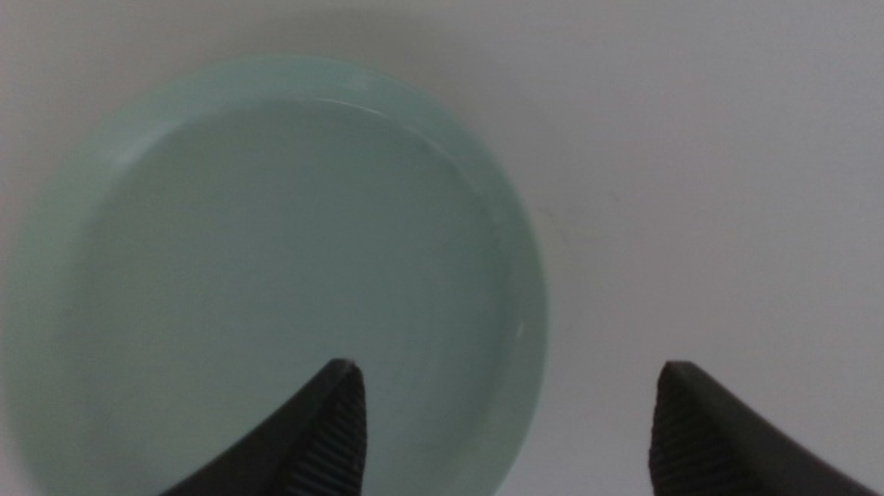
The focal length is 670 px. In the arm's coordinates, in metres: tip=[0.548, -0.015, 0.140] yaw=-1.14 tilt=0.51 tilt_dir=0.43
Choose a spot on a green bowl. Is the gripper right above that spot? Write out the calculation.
Green bowl: pixel (275, 272)
Going straight down, the gripper lands at: (491, 377)
Error right in the image ≈ -0.080 m
Error up in the image ≈ 0.038 m
Image right, in the arm's axes = (cos(yaw), sin(yaw)) = (cos(-1.14), sin(-1.14)) = (0.418, -0.909)
Image up, in the arm's axes = (-sin(yaw), cos(yaw)) = (0.909, 0.418)
Move = error right * image right + error up * image up = -0.080 * (0.418, -0.909) + 0.038 * (0.909, 0.418) = (0.001, 0.089) m
Target = tip + move = (0.548, -0.015) + (0.001, 0.089) = (0.549, 0.074) m
Distance to move = sqrt(0.001^2 + 0.089^2) = 0.089 m
Lined up (within 0.02 m)? 0.089 >= 0.02, so no
